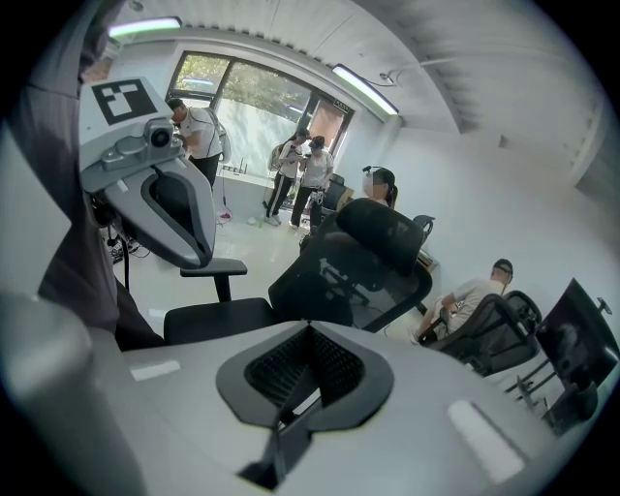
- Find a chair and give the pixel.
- <362, 256>
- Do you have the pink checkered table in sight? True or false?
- false
